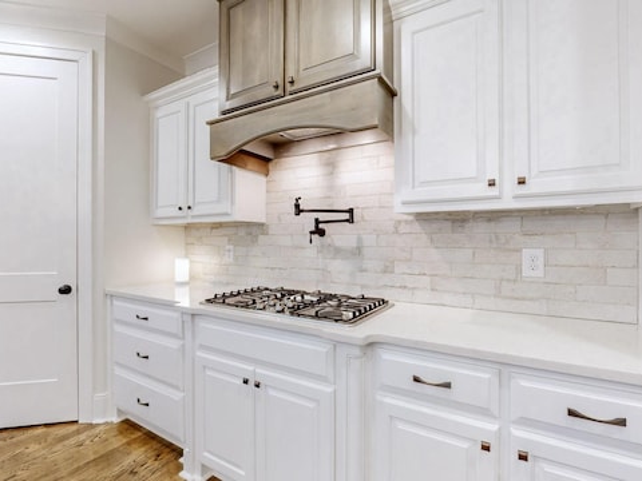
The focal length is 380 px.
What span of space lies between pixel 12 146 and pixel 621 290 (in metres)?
3.39

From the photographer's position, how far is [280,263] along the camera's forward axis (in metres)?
2.52

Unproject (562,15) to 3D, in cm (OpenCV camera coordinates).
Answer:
(86, -80, 137)

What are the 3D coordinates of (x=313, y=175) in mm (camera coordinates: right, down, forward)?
(-46, -398, 2349)

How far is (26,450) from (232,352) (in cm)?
152

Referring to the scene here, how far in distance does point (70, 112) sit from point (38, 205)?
2.11 ft

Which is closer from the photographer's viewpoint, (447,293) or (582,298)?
(582,298)

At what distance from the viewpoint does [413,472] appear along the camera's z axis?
1346 millimetres

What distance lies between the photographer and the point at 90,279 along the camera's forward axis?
2549mm

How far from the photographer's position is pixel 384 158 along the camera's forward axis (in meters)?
2.10

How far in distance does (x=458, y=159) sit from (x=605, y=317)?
0.87 metres

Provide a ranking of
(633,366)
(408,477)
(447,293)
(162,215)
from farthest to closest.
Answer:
(162,215)
(447,293)
(408,477)
(633,366)

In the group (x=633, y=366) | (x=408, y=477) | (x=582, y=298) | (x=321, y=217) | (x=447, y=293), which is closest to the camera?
(x=633, y=366)

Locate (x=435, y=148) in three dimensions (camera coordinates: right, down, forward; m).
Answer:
(0.49, -0.39, 1.64)

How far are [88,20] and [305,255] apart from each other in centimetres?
214

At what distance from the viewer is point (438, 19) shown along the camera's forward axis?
1.62 metres

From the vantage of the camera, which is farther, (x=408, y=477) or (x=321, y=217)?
(x=321, y=217)

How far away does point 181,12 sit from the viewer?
8.25 feet

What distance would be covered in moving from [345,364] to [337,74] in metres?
1.26

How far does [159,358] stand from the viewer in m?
2.18

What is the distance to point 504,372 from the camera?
120 cm

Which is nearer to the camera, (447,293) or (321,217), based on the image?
(447,293)

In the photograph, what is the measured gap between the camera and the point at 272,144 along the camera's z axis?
96.7 inches
